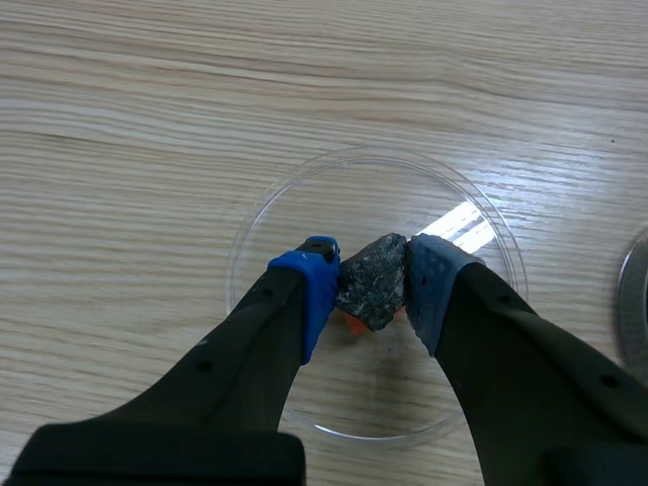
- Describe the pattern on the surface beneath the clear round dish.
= It has a light wood grain with fine streaks running roughly sideways.
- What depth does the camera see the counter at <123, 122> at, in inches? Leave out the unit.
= 5.9
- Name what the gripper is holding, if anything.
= a dark grey rock
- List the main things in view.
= gripper, dark grey rock, clear round dish, wood-grain surface, part of a dark round object
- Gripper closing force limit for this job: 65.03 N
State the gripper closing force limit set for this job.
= The gripper closing force limit is 65.03 N.
